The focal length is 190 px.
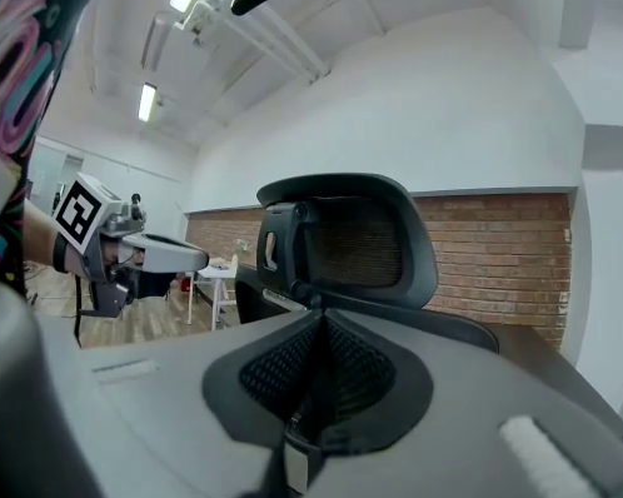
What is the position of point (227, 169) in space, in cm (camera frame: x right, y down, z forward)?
(-126.7, -113.8, 251.7)

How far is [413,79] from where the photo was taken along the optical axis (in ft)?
2.843

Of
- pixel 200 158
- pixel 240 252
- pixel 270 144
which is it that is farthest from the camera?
pixel 200 158

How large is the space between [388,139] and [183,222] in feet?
14.514

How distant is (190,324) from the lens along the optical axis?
6.209ft

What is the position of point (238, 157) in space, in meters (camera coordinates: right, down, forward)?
(-1.029, -1.237, 2.327)

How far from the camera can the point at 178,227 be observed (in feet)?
12.385

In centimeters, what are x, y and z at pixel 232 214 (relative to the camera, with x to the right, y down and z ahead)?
(-107.7, -44.3, 243.3)

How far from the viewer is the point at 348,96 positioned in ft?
4.006

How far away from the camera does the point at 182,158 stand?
11.490 feet

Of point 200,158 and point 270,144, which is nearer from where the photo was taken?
point 270,144

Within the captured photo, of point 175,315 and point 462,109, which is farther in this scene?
point 175,315

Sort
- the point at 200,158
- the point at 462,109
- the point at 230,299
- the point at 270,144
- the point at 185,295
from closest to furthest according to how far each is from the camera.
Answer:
1. the point at 462,109
2. the point at 230,299
3. the point at 270,144
4. the point at 185,295
5. the point at 200,158

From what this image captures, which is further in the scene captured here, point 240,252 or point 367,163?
point 240,252

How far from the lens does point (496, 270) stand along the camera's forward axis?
0.701 metres

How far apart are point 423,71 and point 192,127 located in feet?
12.976

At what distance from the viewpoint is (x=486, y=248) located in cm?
73.7

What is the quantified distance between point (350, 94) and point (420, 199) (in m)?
1.051

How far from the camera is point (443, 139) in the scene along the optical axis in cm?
79.2

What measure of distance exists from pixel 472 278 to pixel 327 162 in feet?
3.995

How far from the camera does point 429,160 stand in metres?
0.854

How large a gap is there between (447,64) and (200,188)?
393.4 centimetres

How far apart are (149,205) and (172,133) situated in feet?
5.357
